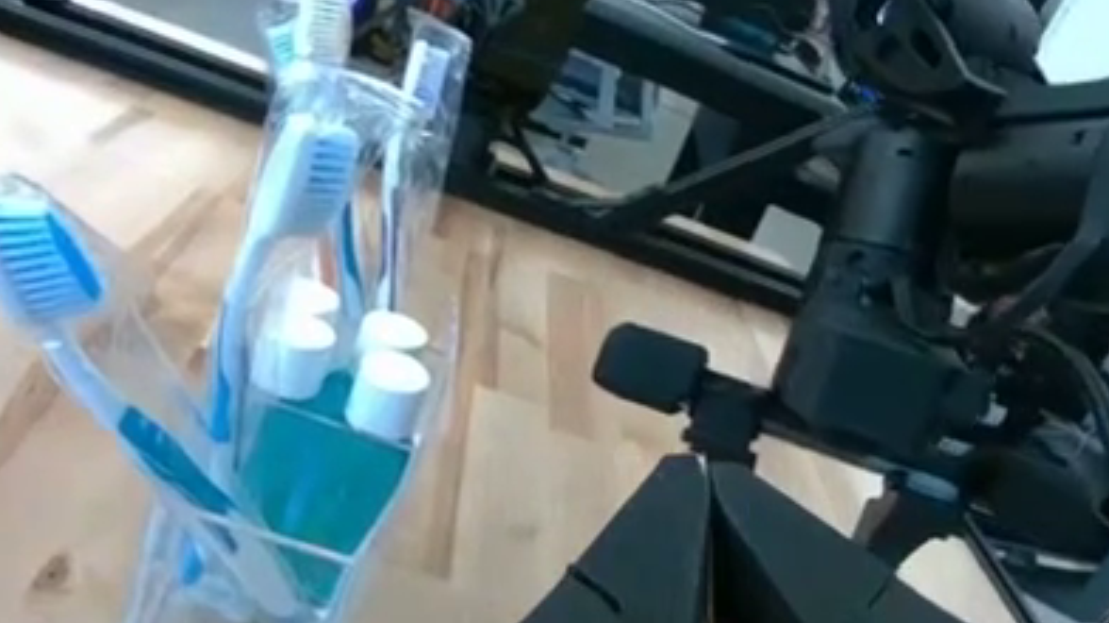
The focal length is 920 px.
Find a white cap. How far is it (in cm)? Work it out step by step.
Location: (391, 386)
Endpoints: (374, 435), (401, 355)
Size in pixels = √((401 − 374)² + (435 − 355)²) = 84 px
Physical size ≈ 2.7 cm
Distance from the camera = focal length × physical size / size in pixels = 920 × 2.7 / 84 = 29.6 cm
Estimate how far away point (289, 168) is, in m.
0.19
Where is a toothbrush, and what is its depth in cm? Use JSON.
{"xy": [26, 259], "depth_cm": 17.3}
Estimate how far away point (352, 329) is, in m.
0.32
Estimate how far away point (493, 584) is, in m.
0.37
